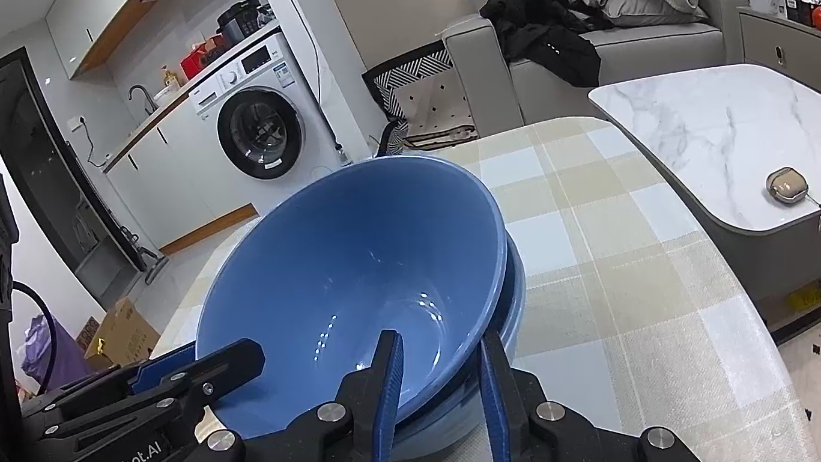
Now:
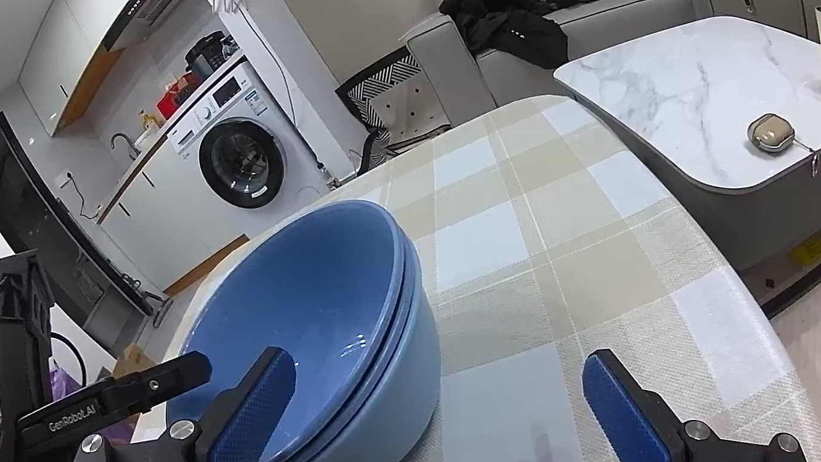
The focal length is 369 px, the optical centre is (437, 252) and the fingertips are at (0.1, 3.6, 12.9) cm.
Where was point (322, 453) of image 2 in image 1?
[426, 428]
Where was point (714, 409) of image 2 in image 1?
[730, 407]
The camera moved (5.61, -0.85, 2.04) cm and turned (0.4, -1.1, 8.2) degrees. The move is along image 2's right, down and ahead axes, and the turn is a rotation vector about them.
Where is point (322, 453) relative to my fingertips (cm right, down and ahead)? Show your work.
In image 1: (426, 428)
Lens distortion: too large to triangulate
Estimated depth: about 12.3 cm
Right of the camera: about -4.5 cm
Down from the camera: about 7.8 cm
Offset = (right, down, depth) - fingertips = (-4.5, 7.8, 12.3) - (0.1, 3.6, 12.9) = (-4.6, 4.2, -0.6) cm
Is that point where the fingertips would close? no
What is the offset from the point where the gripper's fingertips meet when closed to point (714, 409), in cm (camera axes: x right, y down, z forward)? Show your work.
In image 1: (730, 407)
Lens distortion: too large to triangulate
Estimated depth: about 13.5 cm
Right of the camera: about 14.2 cm
Down from the camera: about 8.0 cm
Offset = (right, down, depth) - fingertips = (14.2, 8.0, 13.5) - (0.1, 3.6, 12.9) = (14.1, 4.4, 0.6) cm
Is that point where the fingertips would close? no
